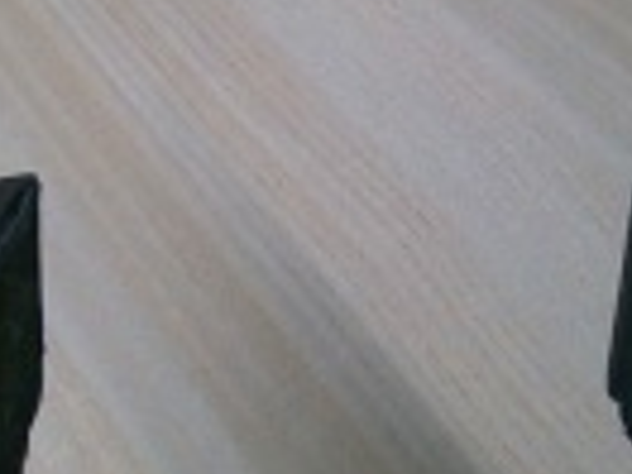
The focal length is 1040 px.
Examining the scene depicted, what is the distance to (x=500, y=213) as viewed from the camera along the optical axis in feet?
0.53

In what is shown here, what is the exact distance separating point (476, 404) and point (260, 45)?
0.07 meters

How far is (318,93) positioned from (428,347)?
0.150ft

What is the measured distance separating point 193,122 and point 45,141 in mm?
26

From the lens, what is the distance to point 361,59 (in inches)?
6.78

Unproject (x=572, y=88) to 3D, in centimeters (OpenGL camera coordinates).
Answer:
(4.0, 2.4, -16.7)

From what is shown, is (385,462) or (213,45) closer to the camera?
(385,462)

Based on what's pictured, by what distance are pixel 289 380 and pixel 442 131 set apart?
0.05 m

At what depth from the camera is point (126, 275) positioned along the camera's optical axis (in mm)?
162

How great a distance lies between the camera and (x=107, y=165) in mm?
169

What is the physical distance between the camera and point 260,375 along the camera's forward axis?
0.506 feet

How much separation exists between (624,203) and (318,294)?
0.156ft

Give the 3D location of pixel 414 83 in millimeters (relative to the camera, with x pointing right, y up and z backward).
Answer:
(16, 25, -170)

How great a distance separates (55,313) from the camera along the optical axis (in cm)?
16.1

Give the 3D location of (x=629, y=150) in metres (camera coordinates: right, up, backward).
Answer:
(0.047, 0.013, -0.162)

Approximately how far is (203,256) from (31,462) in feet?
0.13

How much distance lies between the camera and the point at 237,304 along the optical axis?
0.16 meters

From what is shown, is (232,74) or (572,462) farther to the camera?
(232,74)

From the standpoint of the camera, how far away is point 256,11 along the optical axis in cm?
17.8

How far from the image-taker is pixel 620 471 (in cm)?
14.5
